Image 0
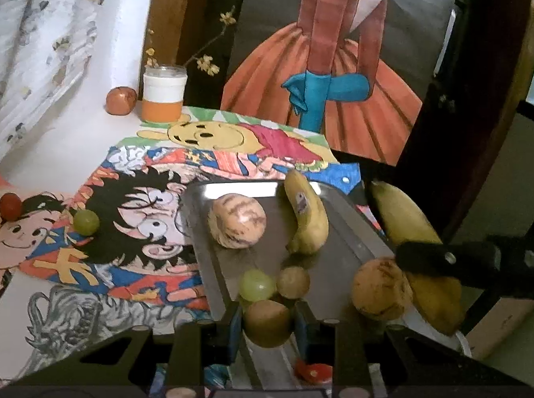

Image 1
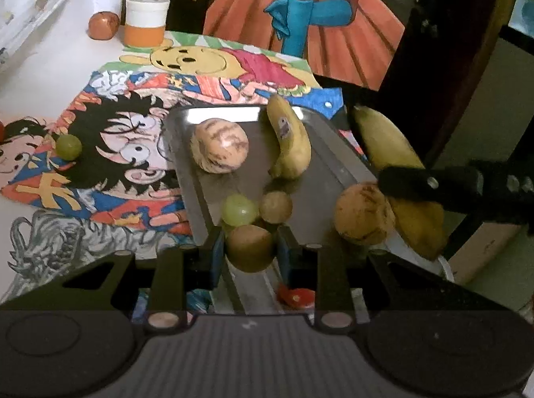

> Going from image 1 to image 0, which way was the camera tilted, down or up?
up
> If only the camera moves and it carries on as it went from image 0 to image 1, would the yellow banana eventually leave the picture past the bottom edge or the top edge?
the top edge
